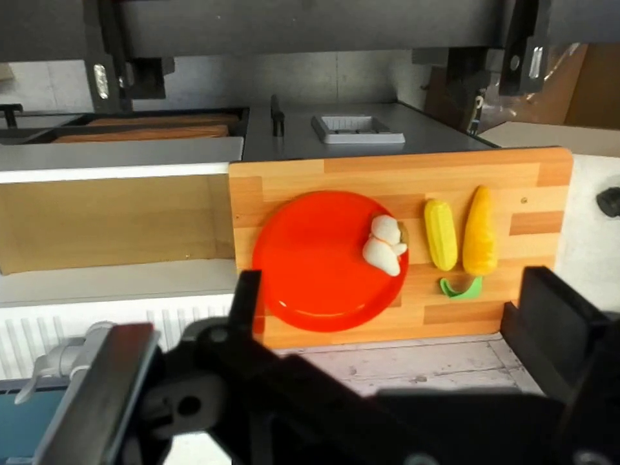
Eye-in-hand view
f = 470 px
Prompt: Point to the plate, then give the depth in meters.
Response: <314, 258>, 0.565 m

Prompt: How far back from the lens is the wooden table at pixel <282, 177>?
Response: 0.533 m

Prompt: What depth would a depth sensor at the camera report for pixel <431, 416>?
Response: 0.087 m

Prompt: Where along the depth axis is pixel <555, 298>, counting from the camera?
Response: 0.132 m

